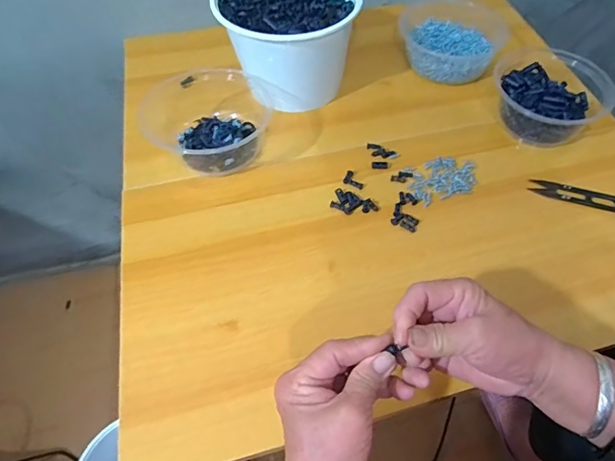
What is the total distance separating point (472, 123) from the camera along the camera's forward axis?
1.686ft

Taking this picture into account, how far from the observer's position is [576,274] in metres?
0.390

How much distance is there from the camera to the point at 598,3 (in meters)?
0.670

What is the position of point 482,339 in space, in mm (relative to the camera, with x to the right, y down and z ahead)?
(110, 69, 264)

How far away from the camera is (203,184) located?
19.16 inches

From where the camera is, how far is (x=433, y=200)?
0.451 meters

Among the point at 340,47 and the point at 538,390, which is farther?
the point at 340,47

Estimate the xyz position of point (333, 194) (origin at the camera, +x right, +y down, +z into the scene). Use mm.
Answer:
(30, -38, 465)

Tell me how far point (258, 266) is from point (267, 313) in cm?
4.8

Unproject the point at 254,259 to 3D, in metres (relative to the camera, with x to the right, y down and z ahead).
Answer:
(-0.048, 0.028, 0.429)

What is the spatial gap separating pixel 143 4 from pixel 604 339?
0.649 meters

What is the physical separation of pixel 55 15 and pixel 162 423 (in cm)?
53.5

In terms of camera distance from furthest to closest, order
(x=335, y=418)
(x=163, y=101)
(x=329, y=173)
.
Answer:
(x=163, y=101) → (x=329, y=173) → (x=335, y=418)

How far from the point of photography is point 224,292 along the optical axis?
0.412 meters

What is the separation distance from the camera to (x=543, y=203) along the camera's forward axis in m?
0.435

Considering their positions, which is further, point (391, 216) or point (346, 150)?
point (346, 150)

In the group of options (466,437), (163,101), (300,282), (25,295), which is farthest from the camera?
(25,295)

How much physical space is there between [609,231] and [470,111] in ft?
0.696

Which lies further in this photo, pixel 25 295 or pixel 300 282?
pixel 25 295

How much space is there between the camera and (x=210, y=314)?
40.0 centimetres

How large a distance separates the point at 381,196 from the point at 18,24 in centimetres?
52.1

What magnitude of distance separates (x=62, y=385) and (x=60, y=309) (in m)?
0.156

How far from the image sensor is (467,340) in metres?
0.267
